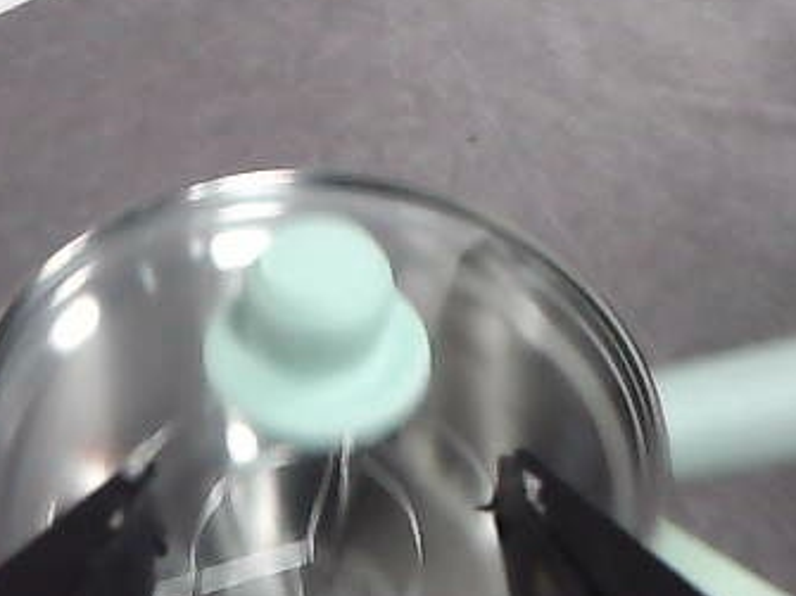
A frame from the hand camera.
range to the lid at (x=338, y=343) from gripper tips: 10 centimetres
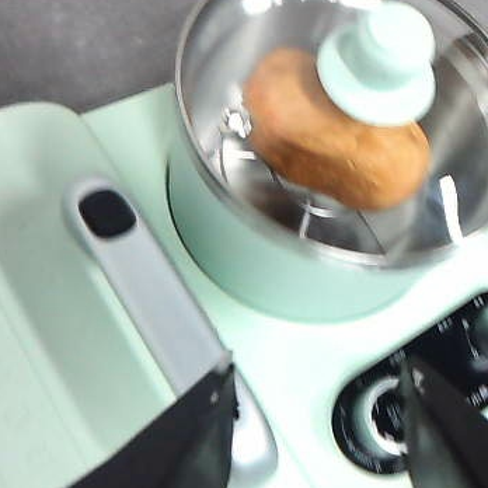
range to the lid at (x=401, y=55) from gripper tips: 15 centimetres
